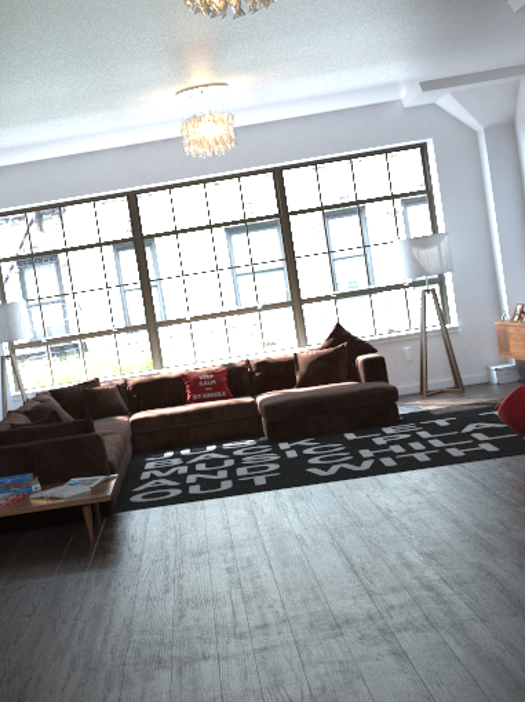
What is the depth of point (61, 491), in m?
7.523
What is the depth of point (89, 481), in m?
7.859
